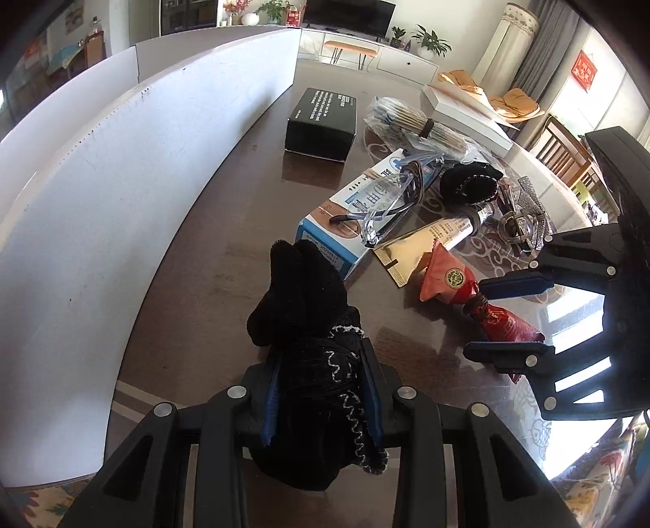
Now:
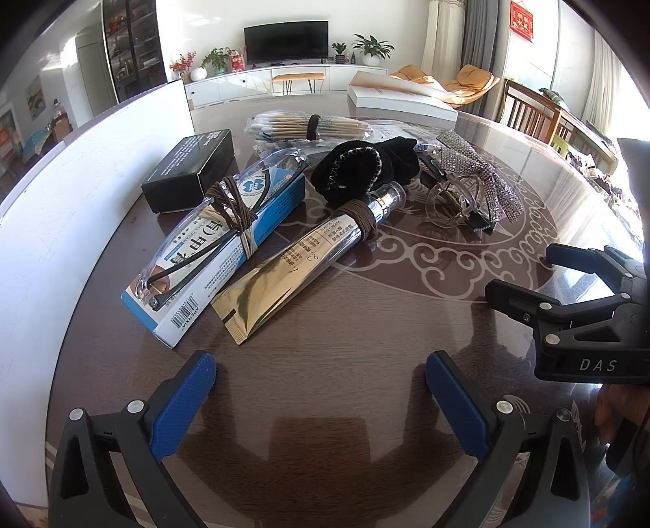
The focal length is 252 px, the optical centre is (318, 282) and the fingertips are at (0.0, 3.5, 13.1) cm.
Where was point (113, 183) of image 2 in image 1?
[243, 104]
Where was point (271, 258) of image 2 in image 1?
[421, 230]
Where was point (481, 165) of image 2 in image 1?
[541, 211]
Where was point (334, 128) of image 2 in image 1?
[445, 137]
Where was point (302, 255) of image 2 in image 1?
[443, 235]
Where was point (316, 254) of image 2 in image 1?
[451, 237]
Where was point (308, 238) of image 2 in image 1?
[445, 224]
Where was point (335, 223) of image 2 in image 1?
[461, 220]
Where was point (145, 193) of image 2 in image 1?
[289, 129]
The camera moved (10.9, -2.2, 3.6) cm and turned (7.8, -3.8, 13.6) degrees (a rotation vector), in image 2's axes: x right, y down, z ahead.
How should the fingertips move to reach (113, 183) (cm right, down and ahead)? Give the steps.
Same point in image 1: (243, 104)
Lens distortion: too large to triangulate
Depth by eye ≈ 16.9 cm
Right of the camera ≈ -19.8 cm
Down from the camera ≈ -9.6 cm
Offset = (right, down, depth) - fingertips = (-19.8, -9.6, 16.9) - (0.0, 3.5, 13.1) = (-19.8, -13.1, 3.8) cm
If I closed now, would that point be between the fingertips? no
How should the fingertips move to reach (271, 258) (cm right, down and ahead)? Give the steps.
Same point in image 1: (421, 230)
Lens distortion: small
With the camera's turn undone = (421, 230) rotated by (-7.8, 3.8, -13.6) degrees = (427, 239)
Shift in x = 427 - 271 = 156 px
Pixels from centre = 427 - 318 = 109 px
Depth = (focal length · move right - pixels from centre · move ahead) / shift = (252 · 10.9 - 109 · 3.6) / 156 = (2746.8 - 392.4) / 156 = 2354.4 / 156 = 15.1 cm
Right of the camera = (x - centre x) · depth / focal length = (271 - 318) · 15.1 / 252 = -2.8 cm
Down from the camera = (y - centre y) · depth / focal length = (258 - 282) · 15.1 / 252 = -1.4 cm
Offset = (right, down, depth) - fingertips = (-2.8, -1.4, 15.1) - (0.0, 3.5, 13.1) = (-2.8, -4.9, 2.0) cm
If I closed now, would that point be between the fingertips? no
